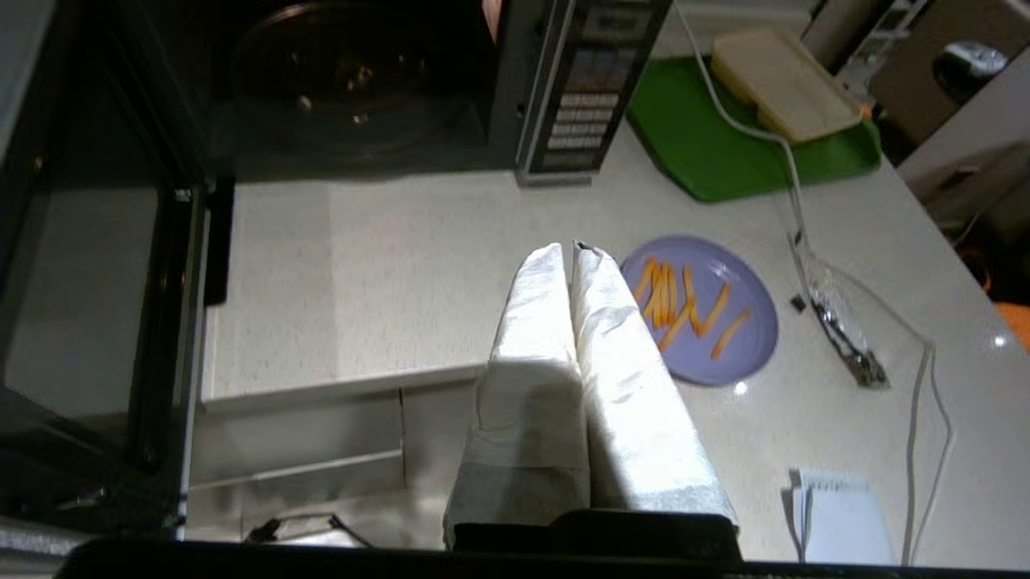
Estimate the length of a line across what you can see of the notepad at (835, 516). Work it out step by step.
Real span ≈ 10.1 cm
Edges: (785, 515), (883, 518)
Span in pixels = sqrt((883 - 785)^2 + (518 - 515)^2) = 98 px
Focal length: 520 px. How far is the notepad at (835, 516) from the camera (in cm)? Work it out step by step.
Distance = focal length * real span / span in pixels = 520 * 10.1 / 98 = 53.6 cm
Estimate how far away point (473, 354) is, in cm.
56.5
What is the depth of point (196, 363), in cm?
49.1
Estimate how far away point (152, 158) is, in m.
0.461
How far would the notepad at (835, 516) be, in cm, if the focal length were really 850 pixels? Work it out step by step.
Distance = focal length * real span / span in pixels = 850 * 10.1 / 98 = 87.6 cm
